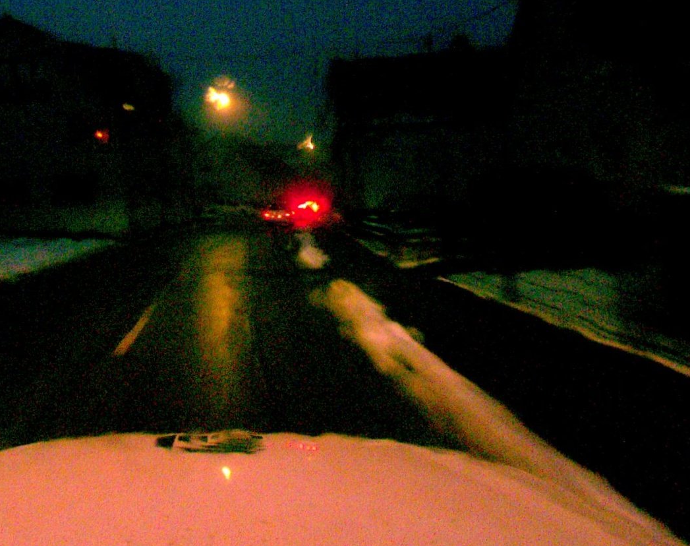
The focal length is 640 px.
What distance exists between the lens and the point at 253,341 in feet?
22.8

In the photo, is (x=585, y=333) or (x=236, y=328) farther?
(x=236, y=328)

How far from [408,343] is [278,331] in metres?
1.47

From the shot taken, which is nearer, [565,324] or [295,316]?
[565,324]

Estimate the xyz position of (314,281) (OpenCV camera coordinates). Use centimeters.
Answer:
(-64, 13, 1187)

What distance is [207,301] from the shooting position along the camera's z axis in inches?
361

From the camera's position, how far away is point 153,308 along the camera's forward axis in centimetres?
852

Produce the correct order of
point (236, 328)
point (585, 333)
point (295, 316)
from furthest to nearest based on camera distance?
point (295, 316)
point (236, 328)
point (585, 333)

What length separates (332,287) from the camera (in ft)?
31.1

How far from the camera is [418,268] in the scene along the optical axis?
1257 cm

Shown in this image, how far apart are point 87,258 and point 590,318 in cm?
1212

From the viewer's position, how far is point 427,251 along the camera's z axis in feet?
47.0

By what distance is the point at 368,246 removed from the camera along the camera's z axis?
59.1ft

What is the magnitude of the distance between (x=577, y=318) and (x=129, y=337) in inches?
184

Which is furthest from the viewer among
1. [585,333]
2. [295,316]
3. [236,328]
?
[295,316]

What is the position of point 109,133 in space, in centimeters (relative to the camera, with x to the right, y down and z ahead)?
(-1046, -608, 2661)

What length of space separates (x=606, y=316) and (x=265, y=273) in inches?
283

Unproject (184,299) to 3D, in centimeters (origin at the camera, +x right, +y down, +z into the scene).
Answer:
(-240, 40, 934)

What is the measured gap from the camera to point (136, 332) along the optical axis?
7.08 meters

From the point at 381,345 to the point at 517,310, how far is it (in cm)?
217

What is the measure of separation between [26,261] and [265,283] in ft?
19.0

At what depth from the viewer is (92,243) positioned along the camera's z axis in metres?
18.6
